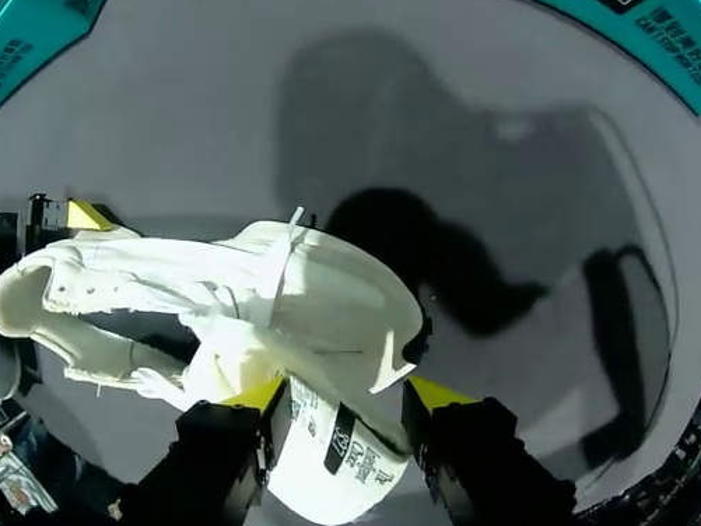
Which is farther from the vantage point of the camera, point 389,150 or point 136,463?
point 136,463

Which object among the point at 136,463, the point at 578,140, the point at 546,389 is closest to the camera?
the point at 578,140

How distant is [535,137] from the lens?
164mm

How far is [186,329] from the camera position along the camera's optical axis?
0.644 ft

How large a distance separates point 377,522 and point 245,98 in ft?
1.33

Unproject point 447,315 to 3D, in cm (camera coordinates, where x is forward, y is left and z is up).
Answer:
(18.7, -6.4, -3.4)

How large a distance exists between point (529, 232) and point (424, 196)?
3.11 inches

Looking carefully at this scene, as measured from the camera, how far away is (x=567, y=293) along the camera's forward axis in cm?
18.0

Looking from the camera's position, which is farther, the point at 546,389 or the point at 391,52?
the point at 546,389

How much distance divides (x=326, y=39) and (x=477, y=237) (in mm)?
169

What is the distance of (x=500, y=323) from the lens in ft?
0.61

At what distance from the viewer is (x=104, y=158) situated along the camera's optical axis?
0.18m

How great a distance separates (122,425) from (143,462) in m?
0.06

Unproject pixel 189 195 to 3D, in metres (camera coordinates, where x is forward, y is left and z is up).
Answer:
(0.183, 0.112, 0.049)

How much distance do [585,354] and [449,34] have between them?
0.904 ft

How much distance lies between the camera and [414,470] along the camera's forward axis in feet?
0.69

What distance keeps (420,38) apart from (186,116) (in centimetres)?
17.5

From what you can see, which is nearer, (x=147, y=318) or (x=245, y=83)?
(x=245, y=83)

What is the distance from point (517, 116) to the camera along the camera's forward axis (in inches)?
6.40

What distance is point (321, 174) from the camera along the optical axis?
0.18 metres

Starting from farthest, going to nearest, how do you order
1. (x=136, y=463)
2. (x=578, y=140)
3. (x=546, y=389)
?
(x=136, y=463), (x=546, y=389), (x=578, y=140)

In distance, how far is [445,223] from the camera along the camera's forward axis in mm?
178

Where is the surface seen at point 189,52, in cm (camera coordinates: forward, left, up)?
(16.5, 12.6, 16.8)
